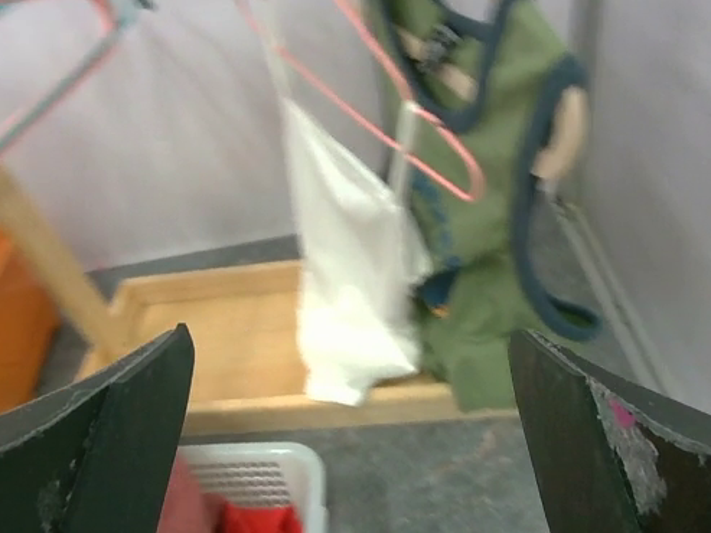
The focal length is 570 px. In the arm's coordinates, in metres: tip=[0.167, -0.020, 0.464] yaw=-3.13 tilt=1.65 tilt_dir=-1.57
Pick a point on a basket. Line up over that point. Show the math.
Basket: at (268, 474)
Spot straight below the gripper: below the picture
Gap right in the picture ≈ -0.159 m
Gap up in the picture ≈ 0.150 m
Picture right, in the arm's axes = (cos(yaw), sin(yaw)) = (cos(-3.13), sin(-3.13)) = (-1.000, -0.012)
Picture up, in the arm's axes = (-sin(yaw), cos(yaw)) = (0.012, -1.000)
Move = gap right · picture right + gap up · picture up = -0.159 · (-1.000, -0.012) + 0.150 · (0.012, -1.000) = (0.161, -0.148) m
Goal = tip + move = (0.167, -0.020) + (0.161, -0.148) = (0.328, -0.168) m
Length of the move = √(0.161² + (-0.148)²) = 0.219 m
Lined up to begin with (within 0.02 m)? 0.219 ≥ 0.02, so no
